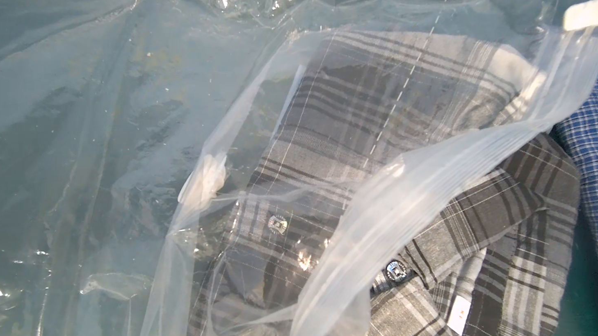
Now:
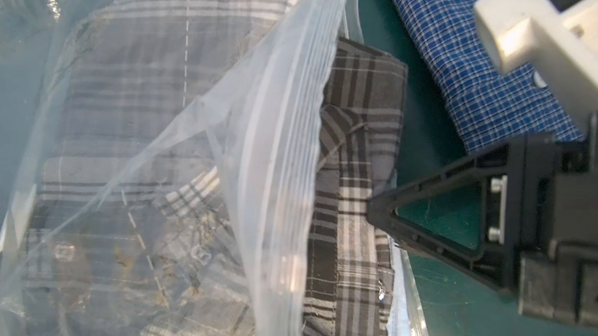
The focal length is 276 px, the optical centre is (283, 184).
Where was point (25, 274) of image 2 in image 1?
[195, 231]
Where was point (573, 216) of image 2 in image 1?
out of view
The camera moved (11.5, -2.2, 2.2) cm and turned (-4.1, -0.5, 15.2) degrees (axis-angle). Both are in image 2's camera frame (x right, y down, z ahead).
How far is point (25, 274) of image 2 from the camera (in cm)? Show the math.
Match in image 1: (195, 231)
Lens distortion: small
Without the rotation = (195, 231) rotated by (4.1, 0.5, -15.2) degrees = (211, 232)
Shift in x = 211 - 25 = 186 px
Pixels from centre = 211 - 283 = -72 px
Depth = (focal length × move right - pixels from centre × move ahead) / shift = (276 × 11.5 - (-72) × 2.2) / 186 = (3174 - (-158.4)) / 186 = 3332.4 / 186 = 17.9 cm
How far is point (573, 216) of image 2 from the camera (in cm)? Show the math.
Match in image 1: out of view, so can't triangulate
Estimated depth ≈ 8.8 cm
